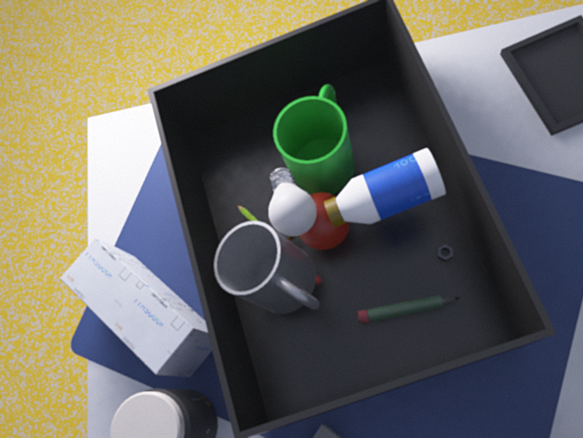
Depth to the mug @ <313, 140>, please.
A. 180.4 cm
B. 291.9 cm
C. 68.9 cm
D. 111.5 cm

C. 68.9 cm

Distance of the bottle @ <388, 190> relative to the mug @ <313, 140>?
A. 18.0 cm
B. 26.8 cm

A. 18.0 cm

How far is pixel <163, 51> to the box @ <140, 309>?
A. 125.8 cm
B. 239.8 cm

A. 125.8 cm

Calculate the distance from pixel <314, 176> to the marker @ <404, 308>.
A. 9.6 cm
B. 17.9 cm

B. 17.9 cm

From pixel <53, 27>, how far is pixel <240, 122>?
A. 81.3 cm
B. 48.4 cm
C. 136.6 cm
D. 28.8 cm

C. 136.6 cm

